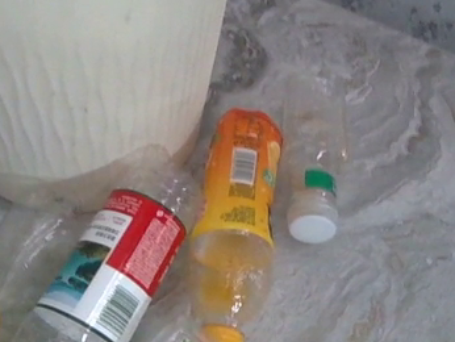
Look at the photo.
**Question:** If the photo were a map with north at the top, would the orange label at (x=241, y=175) be south of the red label at (x=145, y=251)?
**Answer:** No.

**Question:** A curtain drawn across the picture starting from the left side would cover which first, the red label at (x=145, y=251) or the orange label at (x=241, y=175)?
**Answer:** The red label.

**Question:** Where would you grab the red label at (x=145, y=251), its left or right side, to pull it out toward the nearest side edge of the image?
**Answer:** Left.

**Question:** Treating the image as a 2D array with row 0 at the bottom, is the orange label at (x=241, y=175) in a lower-numbered row than the red label at (x=145, y=251)?
**Answer:** No.

